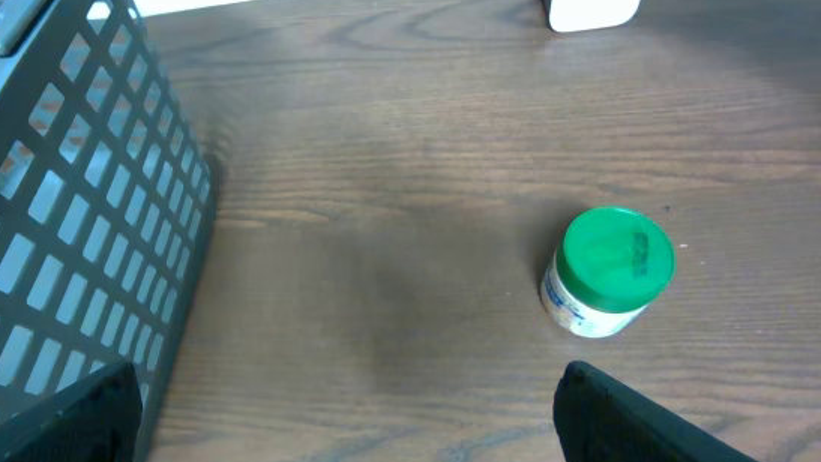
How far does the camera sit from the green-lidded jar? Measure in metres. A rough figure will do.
Roughly 0.30 meters.
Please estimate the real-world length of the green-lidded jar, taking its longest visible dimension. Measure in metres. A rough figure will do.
Roughly 0.10 meters.
